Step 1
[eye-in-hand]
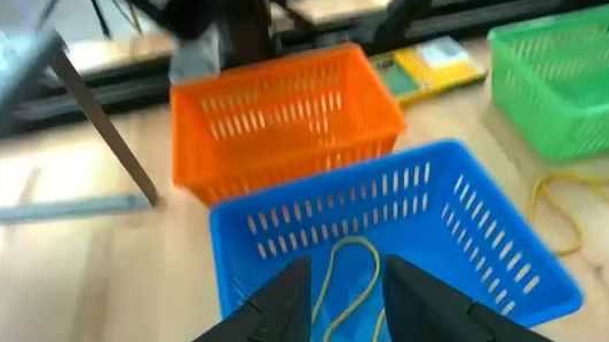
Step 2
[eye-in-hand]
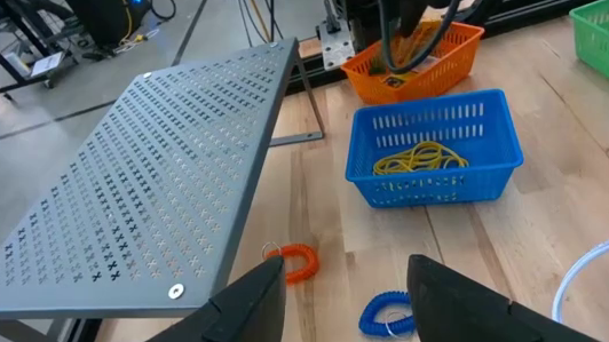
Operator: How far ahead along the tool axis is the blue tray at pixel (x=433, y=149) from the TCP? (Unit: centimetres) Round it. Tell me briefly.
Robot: Roughly 31 cm.
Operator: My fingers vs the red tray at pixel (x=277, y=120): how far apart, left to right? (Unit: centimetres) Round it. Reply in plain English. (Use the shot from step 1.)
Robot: 4 cm left to line up with the red tray at pixel (x=277, y=120).
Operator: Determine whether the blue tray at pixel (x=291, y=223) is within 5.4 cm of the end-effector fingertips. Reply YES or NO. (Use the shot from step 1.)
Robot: NO
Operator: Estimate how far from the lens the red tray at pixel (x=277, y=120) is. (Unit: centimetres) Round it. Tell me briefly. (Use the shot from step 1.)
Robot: 33 cm or so.
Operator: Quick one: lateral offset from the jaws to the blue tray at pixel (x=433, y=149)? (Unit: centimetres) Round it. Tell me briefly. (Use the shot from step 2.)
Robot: Something like 12 cm right.
